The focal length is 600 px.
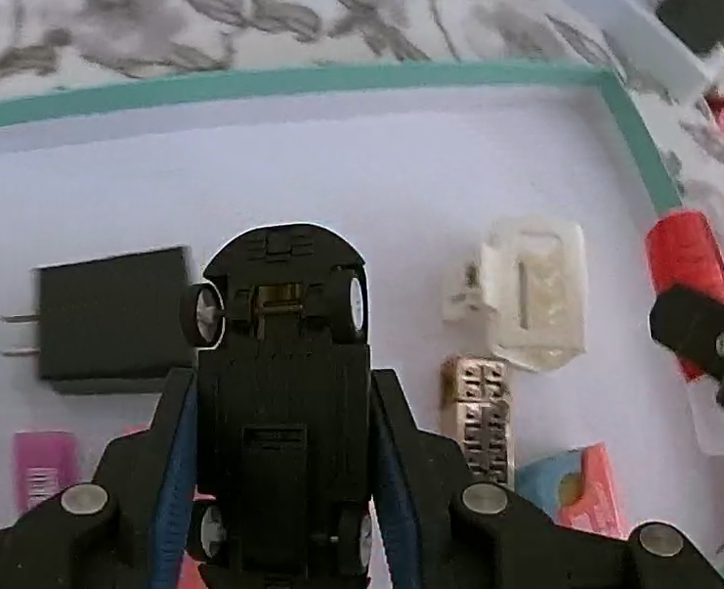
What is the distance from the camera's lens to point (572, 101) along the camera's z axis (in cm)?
27.3

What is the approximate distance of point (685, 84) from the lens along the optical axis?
30.6cm

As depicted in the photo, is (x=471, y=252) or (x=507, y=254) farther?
(x=471, y=252)

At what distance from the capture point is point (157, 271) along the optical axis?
17.5 cm

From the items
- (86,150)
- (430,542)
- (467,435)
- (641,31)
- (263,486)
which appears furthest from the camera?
(641,31)

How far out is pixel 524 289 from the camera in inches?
8.21

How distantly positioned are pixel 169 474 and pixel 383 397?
40mm

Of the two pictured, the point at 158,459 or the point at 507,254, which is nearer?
the point at 158,459

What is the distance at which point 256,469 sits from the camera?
99 millimetres

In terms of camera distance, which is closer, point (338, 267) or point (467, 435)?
point (338, 267)

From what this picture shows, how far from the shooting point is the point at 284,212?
0.225m

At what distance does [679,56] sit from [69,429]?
35.6cm

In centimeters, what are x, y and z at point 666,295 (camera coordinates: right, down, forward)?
(8.7, 0.2, 15.6)

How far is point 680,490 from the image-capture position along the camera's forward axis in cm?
22.0

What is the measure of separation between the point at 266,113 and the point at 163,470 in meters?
0.178

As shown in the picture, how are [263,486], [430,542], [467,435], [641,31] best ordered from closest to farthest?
[430,542], [263,486], [467,435], [641,31]

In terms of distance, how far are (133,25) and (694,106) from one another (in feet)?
1.054

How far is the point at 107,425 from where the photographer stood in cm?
18.2

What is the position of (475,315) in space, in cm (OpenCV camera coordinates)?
(4.1, 0.8, 21.3)

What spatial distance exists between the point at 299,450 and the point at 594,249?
0.197 meters

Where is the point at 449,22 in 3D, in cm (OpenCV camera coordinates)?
(4.9, -13.9, 28.8)

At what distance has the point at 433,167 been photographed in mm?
247

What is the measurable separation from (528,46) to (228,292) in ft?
0.840
